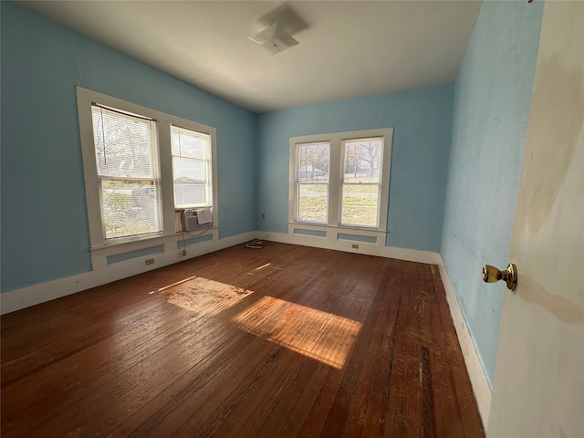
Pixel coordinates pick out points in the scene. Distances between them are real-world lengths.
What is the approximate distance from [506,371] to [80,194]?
12.0ft

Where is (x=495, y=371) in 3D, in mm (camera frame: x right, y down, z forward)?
(698, 523, 796)

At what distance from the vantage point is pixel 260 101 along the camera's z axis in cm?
446

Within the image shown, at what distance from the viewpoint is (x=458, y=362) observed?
1.67 m

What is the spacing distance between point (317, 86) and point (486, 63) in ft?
7.99

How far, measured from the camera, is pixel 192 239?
13.2ft

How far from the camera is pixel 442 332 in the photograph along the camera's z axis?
6.63 feet

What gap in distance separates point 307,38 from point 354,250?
337 centimetres

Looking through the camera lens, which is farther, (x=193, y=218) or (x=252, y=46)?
(x=193, y=218)

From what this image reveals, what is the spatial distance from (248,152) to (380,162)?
2.76m

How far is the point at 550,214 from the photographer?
1.69 ft

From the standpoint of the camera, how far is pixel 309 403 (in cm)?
135

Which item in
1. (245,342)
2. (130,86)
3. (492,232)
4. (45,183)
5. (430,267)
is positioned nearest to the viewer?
(492,232)

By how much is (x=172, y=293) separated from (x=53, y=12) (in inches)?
119

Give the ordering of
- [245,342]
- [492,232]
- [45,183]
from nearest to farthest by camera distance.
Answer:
[492,232]
[245,342]
[45,183]

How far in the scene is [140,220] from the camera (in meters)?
3.24

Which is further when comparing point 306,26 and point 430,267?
point 430,267

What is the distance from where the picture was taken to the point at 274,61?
303cm

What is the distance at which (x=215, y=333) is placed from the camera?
1980 millimetres

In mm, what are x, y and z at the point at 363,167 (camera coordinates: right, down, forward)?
(1325, -954, 4305)

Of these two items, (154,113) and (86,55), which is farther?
(154,113)

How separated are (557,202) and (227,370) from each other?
1827 millimetres

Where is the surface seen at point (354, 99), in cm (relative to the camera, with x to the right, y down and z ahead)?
(113, -216, 422)
